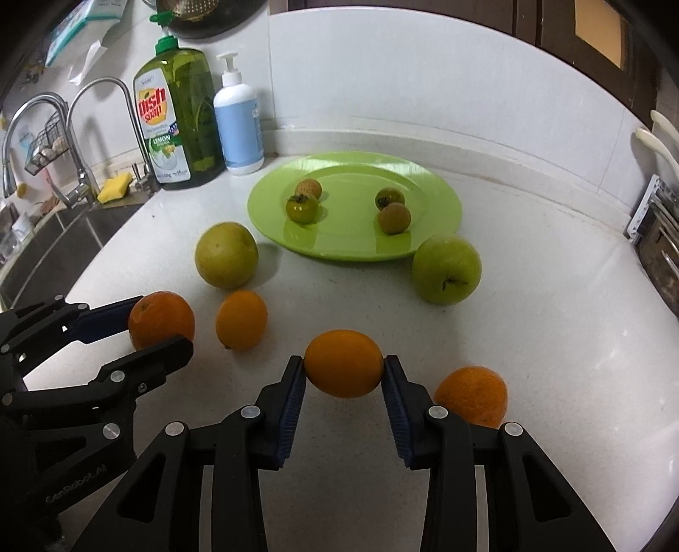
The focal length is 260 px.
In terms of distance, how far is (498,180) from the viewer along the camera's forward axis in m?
0.333

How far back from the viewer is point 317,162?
30.9 centimetres

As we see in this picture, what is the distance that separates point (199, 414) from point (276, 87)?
419 millimetres

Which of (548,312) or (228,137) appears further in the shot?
(228,137)

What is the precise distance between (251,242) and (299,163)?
0.591 feet

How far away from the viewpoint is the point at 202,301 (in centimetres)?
18.5

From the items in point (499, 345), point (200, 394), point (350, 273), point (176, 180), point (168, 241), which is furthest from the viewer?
point (176, 180)

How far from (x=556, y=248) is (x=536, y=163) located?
17.2 cm

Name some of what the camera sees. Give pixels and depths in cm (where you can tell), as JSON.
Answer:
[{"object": "smaller orange", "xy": [344, 361], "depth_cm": 10.5}, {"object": "yellow sponge", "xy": [113, 187]}, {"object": "sink", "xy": [55, 242]}]

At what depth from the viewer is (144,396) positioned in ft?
0.429

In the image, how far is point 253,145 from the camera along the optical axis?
12.02 inches

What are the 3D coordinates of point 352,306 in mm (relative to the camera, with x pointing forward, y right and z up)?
(183, 7, -10)

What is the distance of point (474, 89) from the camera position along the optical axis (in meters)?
0.249

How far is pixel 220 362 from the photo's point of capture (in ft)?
0.502

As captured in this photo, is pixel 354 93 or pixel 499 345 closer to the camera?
pixel 499 345

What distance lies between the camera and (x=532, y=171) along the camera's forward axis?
30.0cm

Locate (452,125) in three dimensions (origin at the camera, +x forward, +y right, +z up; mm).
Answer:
(302, 160, 244)

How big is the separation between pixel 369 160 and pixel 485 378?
30.1 centimetres
